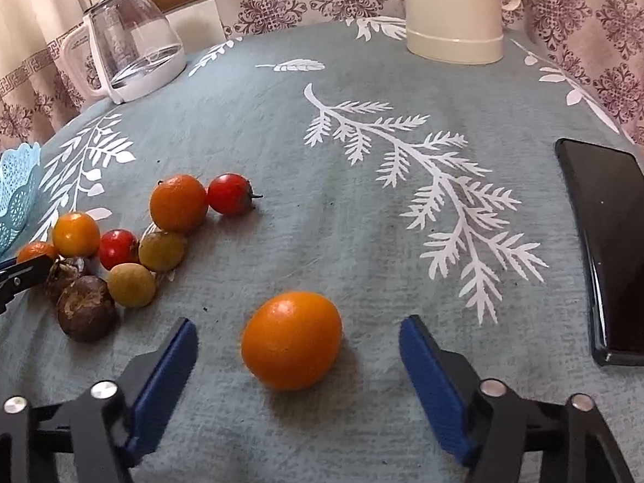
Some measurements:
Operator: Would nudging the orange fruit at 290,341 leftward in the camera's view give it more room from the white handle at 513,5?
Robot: Yes
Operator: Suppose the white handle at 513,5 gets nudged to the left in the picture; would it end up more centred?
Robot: Yes
